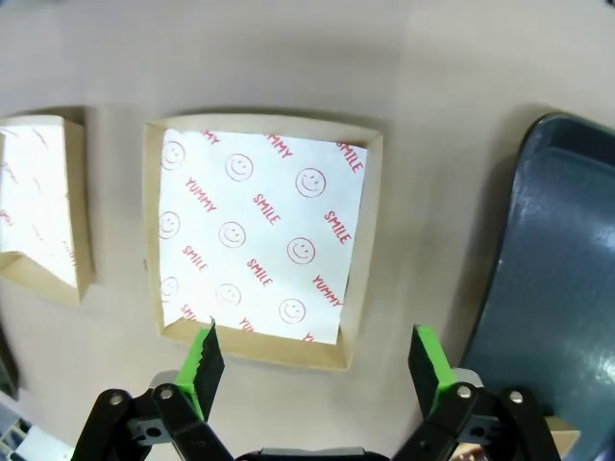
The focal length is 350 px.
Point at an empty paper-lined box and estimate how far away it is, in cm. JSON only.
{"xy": [259, 240], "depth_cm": 21.6}
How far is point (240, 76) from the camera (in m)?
0.189
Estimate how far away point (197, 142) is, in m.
0.199
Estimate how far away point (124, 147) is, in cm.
21.3
